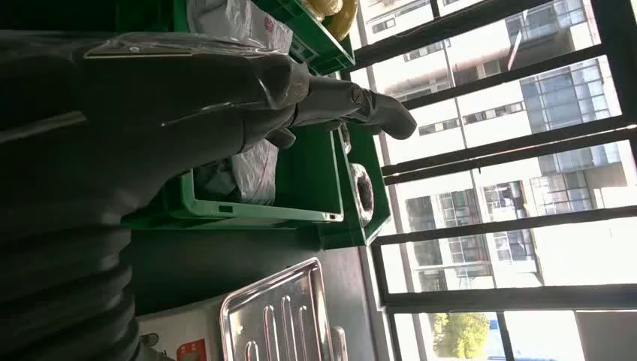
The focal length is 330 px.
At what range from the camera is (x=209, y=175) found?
1.204 ft
